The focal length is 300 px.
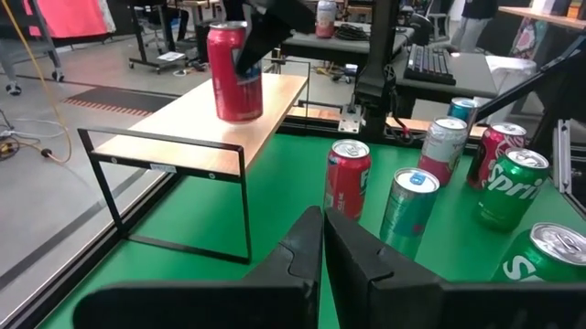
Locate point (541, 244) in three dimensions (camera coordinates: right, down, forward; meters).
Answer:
(0.237, 0.075, 0.283)

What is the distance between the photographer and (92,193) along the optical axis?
6.151 feet

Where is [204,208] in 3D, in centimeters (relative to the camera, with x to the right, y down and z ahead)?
(-15.4, 7.0, 50.1)

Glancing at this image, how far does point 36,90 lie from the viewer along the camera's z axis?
3378 millimetres

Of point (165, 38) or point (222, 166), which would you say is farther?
point (165, 38)

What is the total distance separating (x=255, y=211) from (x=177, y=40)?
4.918 metres

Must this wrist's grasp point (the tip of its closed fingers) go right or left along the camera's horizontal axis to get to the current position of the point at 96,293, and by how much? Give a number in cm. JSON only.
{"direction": "left", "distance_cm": 3.4}

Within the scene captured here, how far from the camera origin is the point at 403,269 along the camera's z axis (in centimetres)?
6.2

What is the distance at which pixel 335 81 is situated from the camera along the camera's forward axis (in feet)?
13.092

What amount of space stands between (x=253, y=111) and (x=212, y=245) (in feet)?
0.665

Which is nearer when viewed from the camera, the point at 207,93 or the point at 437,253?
the point at 437,253

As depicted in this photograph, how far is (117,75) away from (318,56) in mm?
3883

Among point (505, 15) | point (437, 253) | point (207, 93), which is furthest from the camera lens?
point (505, 15)

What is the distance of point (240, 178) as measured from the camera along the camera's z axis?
326mm

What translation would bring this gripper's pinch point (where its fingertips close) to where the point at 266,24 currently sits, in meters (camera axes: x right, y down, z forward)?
(-0.042, -0.179, 0.221)

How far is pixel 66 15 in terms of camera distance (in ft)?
14.497

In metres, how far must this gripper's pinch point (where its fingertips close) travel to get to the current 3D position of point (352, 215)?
0.372

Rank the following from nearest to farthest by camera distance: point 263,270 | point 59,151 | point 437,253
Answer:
point 263,270 → point 437,253 → point 59,151

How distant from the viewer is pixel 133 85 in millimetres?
3631

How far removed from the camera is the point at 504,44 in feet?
12.266

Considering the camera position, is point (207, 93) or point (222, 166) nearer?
point (222, 166)

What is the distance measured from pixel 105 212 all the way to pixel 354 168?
179.3 cm

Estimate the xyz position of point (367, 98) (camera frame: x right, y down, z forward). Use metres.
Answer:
(0.162, -0.155, 0.666)

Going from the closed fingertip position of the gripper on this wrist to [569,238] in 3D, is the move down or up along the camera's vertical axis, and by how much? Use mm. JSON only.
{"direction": "down", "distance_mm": 50}

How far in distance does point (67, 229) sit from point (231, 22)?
1.774 m

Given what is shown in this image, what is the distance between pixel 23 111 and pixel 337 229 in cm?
389.8

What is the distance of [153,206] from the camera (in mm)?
502
